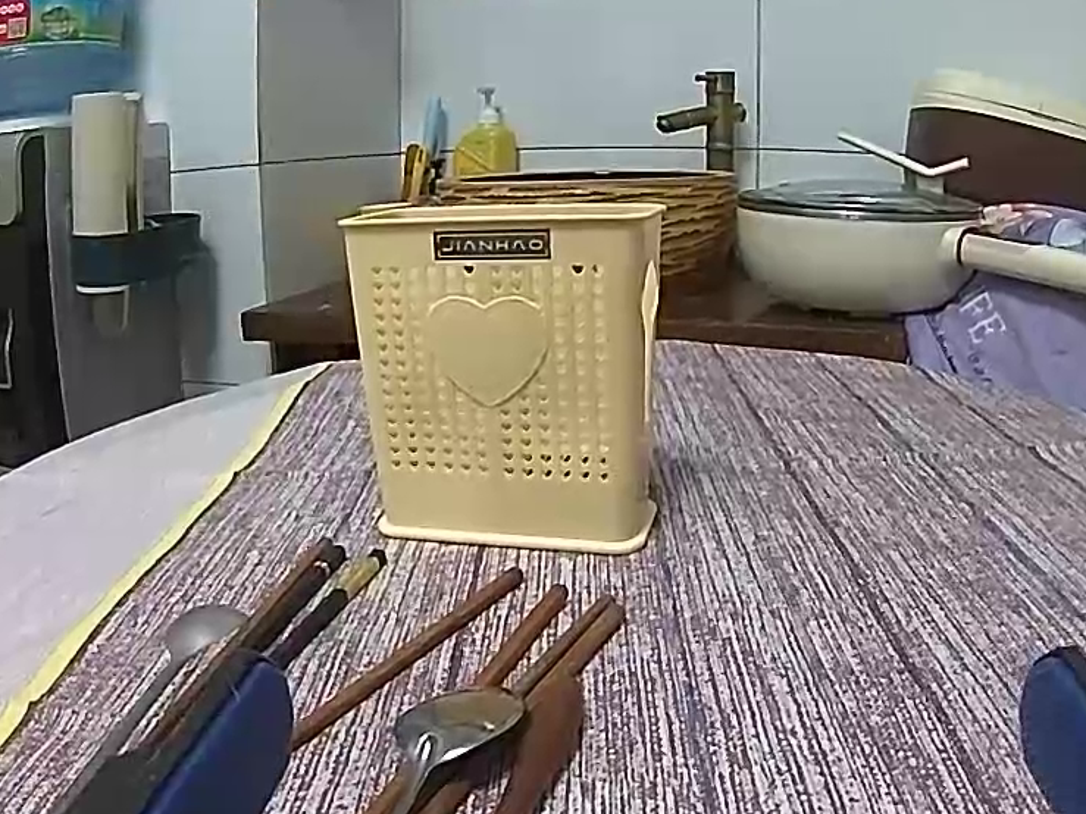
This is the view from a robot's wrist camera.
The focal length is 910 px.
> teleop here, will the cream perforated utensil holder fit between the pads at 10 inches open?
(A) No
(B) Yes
B
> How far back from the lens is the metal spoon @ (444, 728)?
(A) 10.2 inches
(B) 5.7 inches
A
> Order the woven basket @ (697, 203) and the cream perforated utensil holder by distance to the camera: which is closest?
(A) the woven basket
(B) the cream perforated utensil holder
B
